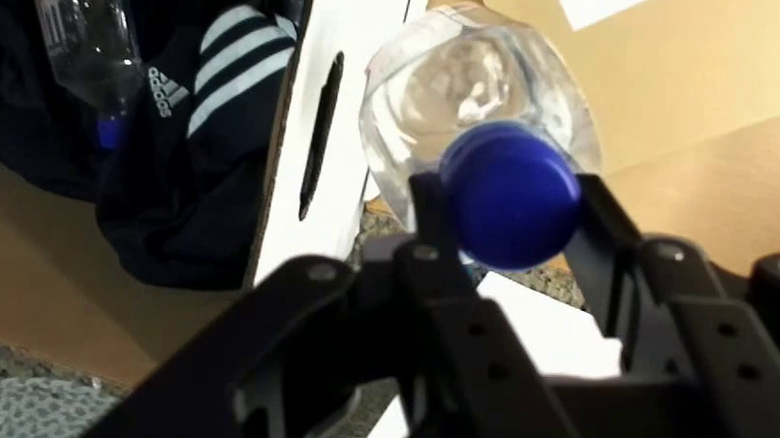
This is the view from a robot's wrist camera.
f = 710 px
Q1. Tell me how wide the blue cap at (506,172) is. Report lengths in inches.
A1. 1.1

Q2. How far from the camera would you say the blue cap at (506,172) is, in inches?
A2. 5.8

